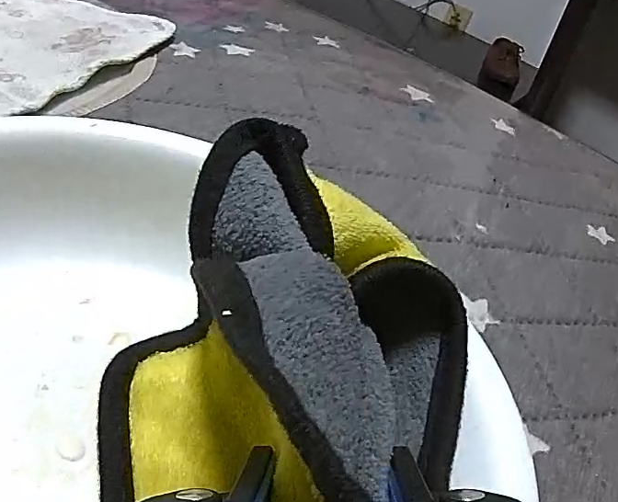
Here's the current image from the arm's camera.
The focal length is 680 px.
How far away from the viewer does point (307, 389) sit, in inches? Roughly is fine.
About 5 in.

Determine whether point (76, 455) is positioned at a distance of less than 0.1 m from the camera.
No.

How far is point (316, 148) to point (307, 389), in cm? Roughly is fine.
About 26 cm.

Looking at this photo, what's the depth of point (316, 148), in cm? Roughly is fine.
About 36 cm.

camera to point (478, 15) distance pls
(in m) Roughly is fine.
About 2.20 m.

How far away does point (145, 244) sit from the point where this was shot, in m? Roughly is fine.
About 0.23 m.

